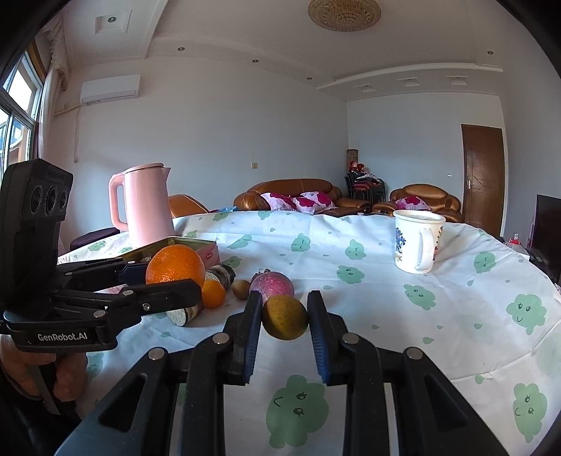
[INFO] distance from camera to point column 418, row 255: 1 foot
[INFO] nearest to cam (point column 263, row 378|point column 267, row 107): point column 263, row 378
[INFO] depth reading for point column 223, row 183: 9 feet
[INFO] depth reading for point column 230, row 166: 9 feet
[INFO] camera range to point column 157, row 143: 7 feet
[INFO] point column 157, row 143 → point column 361, row 345 length: 9 feet
[INFO] point column 418, row 255 to point column 263, row 378 dist: 1 foot
